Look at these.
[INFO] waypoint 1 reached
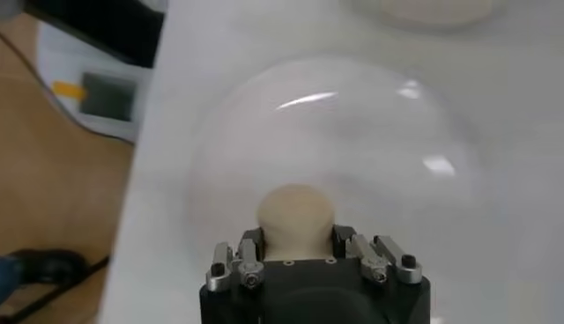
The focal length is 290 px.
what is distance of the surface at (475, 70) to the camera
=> About 34.4 centimeters
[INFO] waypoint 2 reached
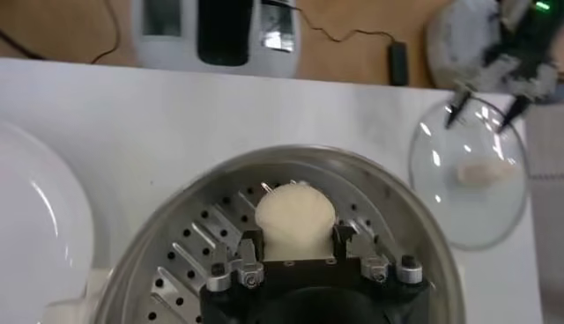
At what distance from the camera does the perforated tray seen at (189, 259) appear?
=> About 26.6 centimeters
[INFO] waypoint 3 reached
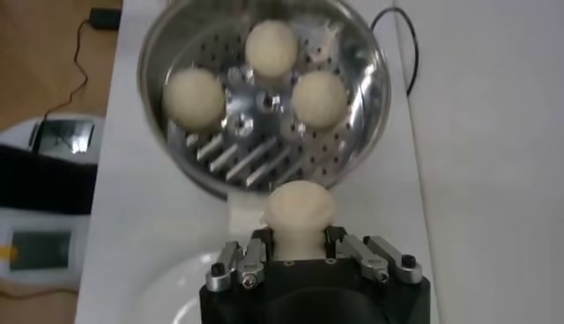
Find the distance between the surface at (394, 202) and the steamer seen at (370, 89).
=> About 26.6 centimeters
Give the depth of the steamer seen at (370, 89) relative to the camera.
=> About 38.1 centimeters
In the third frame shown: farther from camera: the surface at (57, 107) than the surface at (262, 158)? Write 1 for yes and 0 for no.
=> 1
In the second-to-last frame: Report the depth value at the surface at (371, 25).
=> About 139.5 centimeters
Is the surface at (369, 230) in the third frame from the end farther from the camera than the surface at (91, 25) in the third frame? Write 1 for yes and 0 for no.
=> 0
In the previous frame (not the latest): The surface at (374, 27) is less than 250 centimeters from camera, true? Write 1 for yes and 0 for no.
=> 1
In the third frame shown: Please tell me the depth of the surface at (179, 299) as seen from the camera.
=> About 45.1 centimeters
